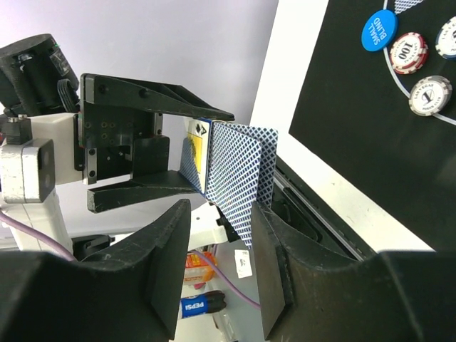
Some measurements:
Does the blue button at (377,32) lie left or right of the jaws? Right
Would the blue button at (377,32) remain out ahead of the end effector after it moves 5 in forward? Yes
